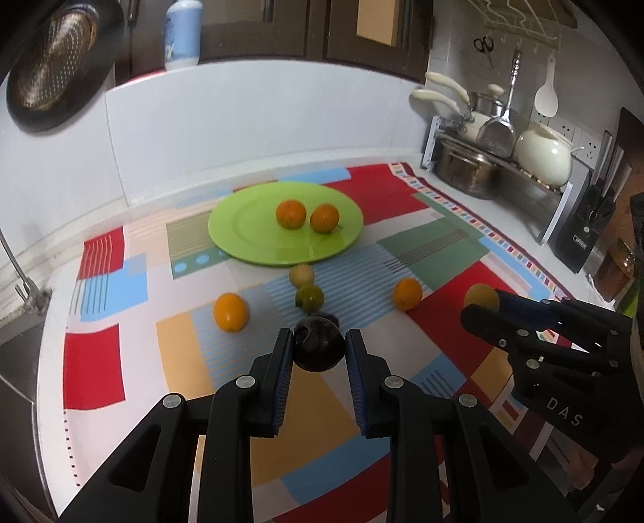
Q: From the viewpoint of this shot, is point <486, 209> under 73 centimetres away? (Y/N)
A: Y
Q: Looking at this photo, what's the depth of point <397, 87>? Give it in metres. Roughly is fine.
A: 0.43
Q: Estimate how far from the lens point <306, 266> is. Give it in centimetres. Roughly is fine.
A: 26
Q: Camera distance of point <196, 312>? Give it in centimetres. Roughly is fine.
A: 23
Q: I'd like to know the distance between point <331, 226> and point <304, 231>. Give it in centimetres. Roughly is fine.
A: 4
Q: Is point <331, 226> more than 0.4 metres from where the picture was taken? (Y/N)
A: N
